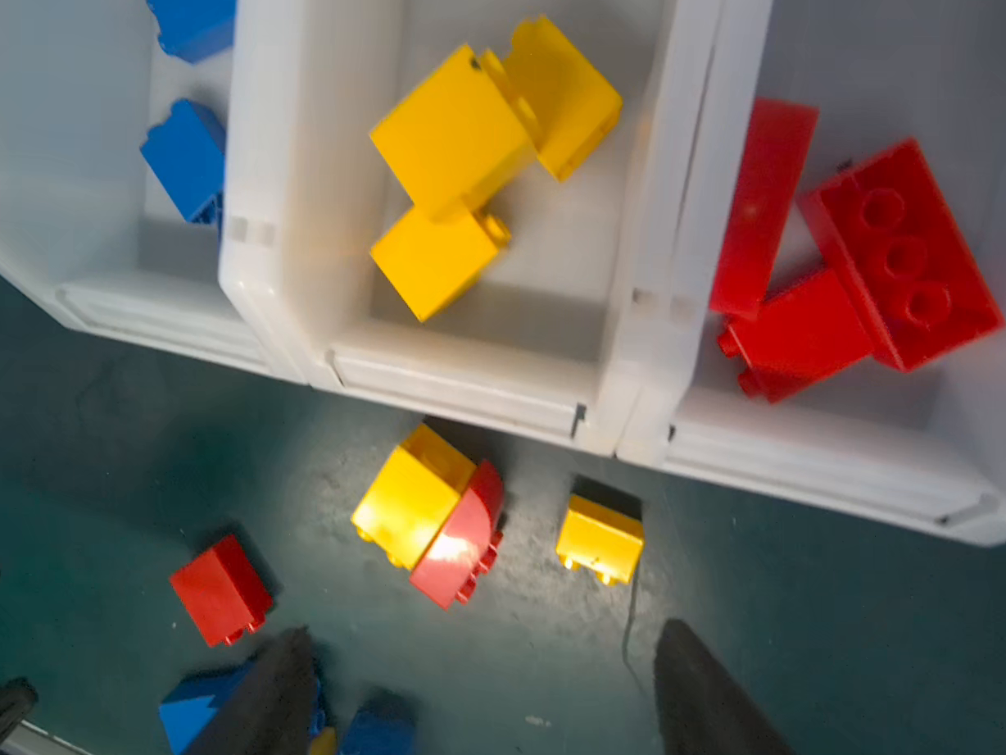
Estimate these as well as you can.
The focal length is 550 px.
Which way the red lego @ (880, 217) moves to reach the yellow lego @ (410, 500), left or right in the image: left.
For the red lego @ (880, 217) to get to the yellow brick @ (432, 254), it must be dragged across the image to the left.
